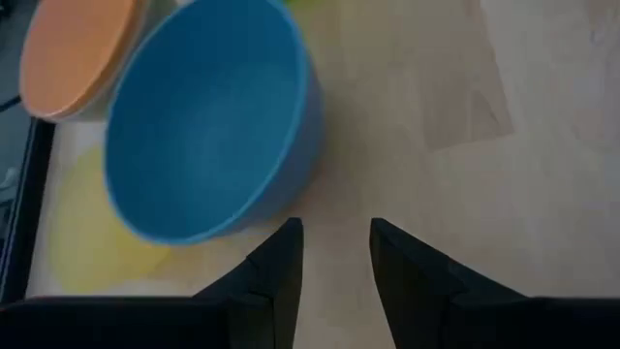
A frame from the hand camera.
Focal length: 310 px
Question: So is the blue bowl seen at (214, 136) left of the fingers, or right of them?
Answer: left

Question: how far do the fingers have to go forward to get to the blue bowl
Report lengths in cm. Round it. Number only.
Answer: 14

